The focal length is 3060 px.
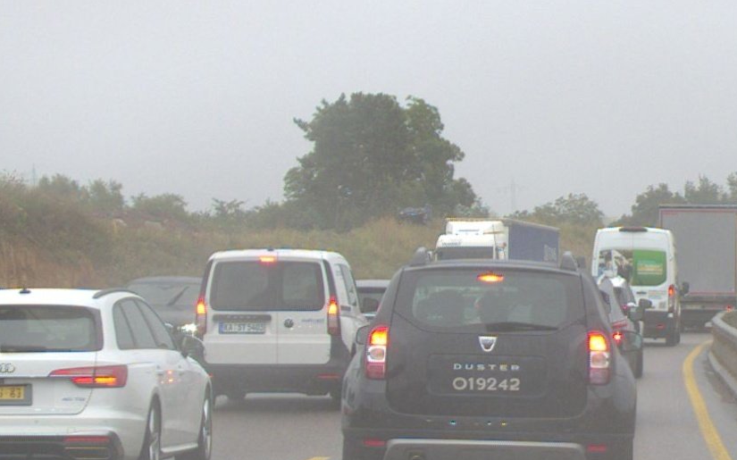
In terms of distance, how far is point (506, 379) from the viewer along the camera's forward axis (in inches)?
708

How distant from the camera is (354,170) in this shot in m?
18.1

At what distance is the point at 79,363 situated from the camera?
799 inches

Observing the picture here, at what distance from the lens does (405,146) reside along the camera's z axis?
59.6 ft

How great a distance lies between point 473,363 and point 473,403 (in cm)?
23

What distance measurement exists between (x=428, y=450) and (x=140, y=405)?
9.67 feet

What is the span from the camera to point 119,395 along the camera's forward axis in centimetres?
2037

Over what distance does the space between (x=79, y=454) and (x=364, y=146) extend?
3.39m

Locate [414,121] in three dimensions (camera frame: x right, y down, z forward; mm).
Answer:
(276, -644, 18201)

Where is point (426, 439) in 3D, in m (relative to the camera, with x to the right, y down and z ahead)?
(0.35, 1.24, 18.10)

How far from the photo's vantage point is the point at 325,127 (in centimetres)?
1821

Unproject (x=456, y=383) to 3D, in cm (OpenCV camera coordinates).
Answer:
(51, 90, 1809)

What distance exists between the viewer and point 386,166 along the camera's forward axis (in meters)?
18.1

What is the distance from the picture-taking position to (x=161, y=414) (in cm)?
2068

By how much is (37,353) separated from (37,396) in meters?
0.29

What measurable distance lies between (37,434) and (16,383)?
37 cm

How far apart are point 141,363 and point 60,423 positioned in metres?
0.67

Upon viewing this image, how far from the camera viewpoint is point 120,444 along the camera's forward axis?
2025 cm
